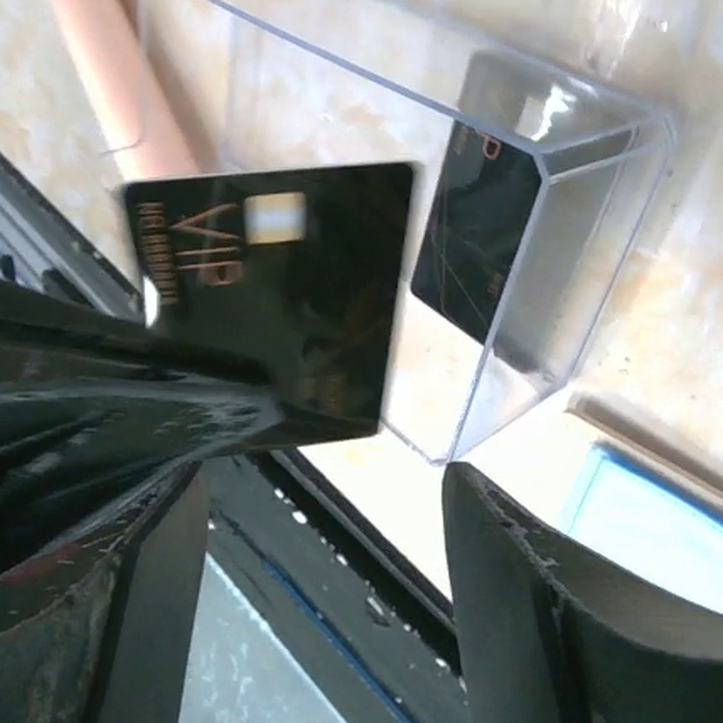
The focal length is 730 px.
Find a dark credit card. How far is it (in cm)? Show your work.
Position in the image: (267, 246)
Endpoints: (157, 317), (396, 300)
Apparent size = √((396 − 157)² + (317 − 300)²) = 240 px
True size ≈ 5.1 cm
Distance from the camera = focal length × true size ÷ apparent size = 730 × 5.1 ÷ 240 = 15.5 cm
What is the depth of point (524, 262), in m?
0.23
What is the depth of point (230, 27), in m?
0.30
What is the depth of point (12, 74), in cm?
49.0
